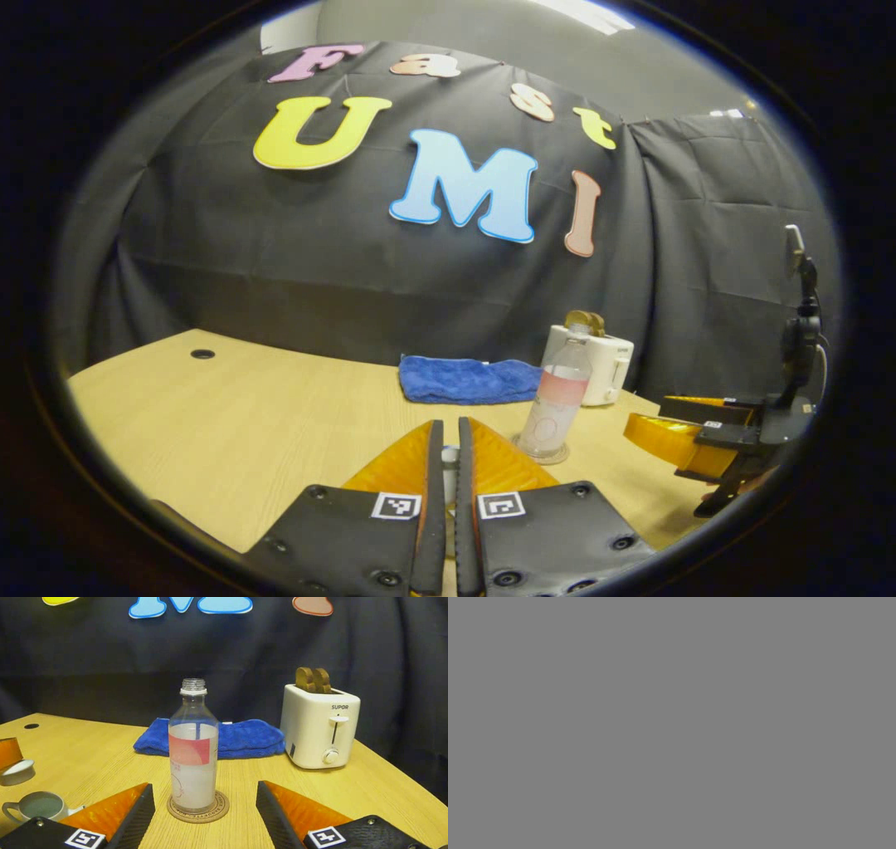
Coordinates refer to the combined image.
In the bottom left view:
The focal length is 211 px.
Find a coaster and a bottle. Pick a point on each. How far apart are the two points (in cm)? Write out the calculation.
Coaster: pixel (201, 817), depth ≈ 22.9 cm
Bottle: pixel (193, 754), depth ≈ 21.2 cm
Difference across the image ≈ 10.7 cm
Depth difference = 22.9 - 21.2 = 1.7 cm
Total distance = sqrt(difference across the image^2 + depth difference^2) = sqrt(10.7^2 + 1.7^2) = 10.8 cm
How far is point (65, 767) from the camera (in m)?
0.340
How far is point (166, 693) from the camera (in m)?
0.623
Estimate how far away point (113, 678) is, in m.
0.637
